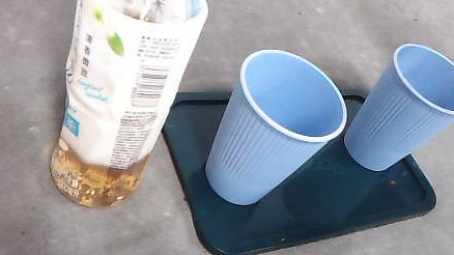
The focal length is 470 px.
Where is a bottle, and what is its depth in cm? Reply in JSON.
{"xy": [142, 9], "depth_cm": 22.8}
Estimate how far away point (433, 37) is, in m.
0.734
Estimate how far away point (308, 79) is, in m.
0.370
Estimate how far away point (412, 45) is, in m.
0.447
